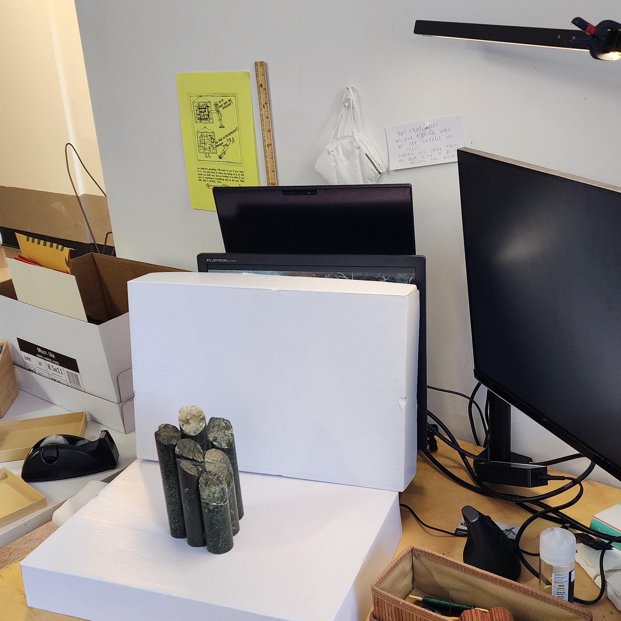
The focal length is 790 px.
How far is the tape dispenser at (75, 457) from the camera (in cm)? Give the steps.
Edge pixels: (23, 463), (118, 452)
True size ≈ 16.4 cm
Size in pixels = √((118 - 23)² + (463 - 452)²) = 96 px
Distance from the camera = focal length × true size / size in pixels = 790 × 16.4 / 96 = 135.0 cm
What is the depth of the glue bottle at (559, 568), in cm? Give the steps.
Edge pixels: (558, 527), (557, 597)
True size ≈ 8.7 cm
Size in pixels = √((558 - 557)² + (597 - 527)²) = 70 px
Distance from the camera = focal length × true size / size in pixels = 790 × 8.7 / 70 = 98.2 cm
